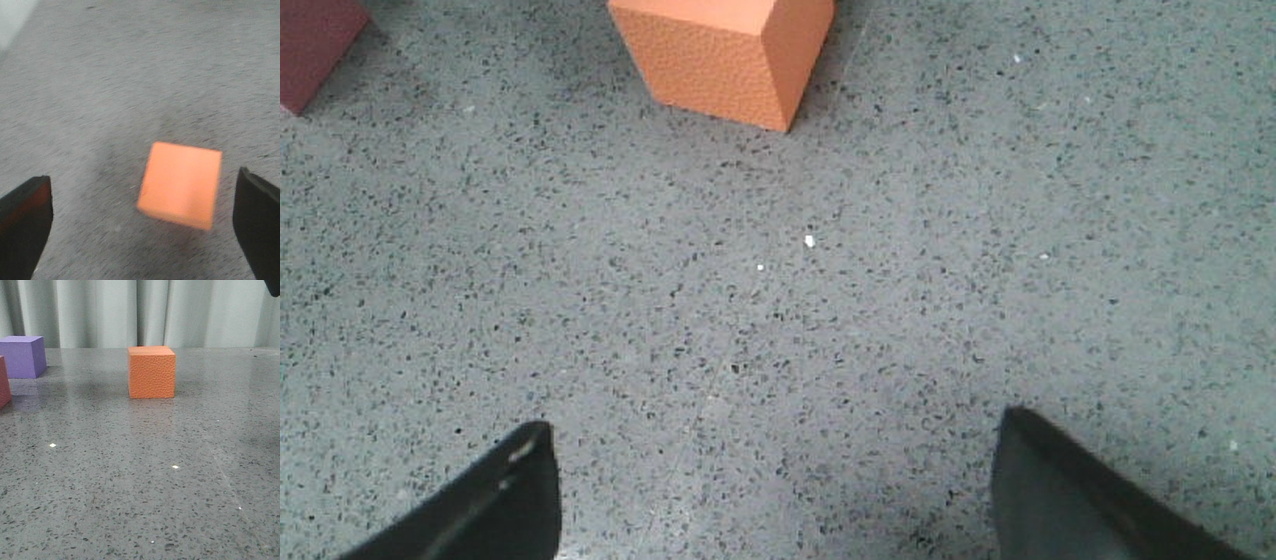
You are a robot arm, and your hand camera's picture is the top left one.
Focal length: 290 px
The z-distance from the camera to the spot at pixel (84, 125) is 36.7cm.
The straight-line distance between the spot at pixel (84, 125) and the spot at pixel (69, 60) is 11.7cm.
Of the spot at pixel (272, 177) and the orange cube @ (181, 183), the lower depth value goes to the orange cube @ (181, 183).
